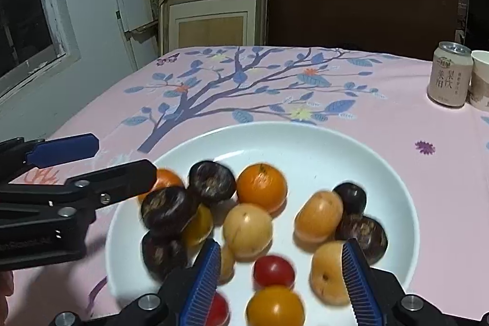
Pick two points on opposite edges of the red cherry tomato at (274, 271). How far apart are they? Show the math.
True size ≈ 2.8 cm
Opposite edges: (253, 271), (294, 271)
Apparent size = 294 - 253 = 41 px
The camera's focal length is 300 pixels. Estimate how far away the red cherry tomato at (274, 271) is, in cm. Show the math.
Distance from the camera = focal length * true size / apparent size = 300 * 2.8 / 41 = 20.5 cm
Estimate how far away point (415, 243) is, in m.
0.198
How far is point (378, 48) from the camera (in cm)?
116.6
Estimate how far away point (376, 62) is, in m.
0.524
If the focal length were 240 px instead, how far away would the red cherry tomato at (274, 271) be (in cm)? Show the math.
Distance from the camera = focal length * true size / apparent size = 240 * 2.8 / 41 = 16.4 cm
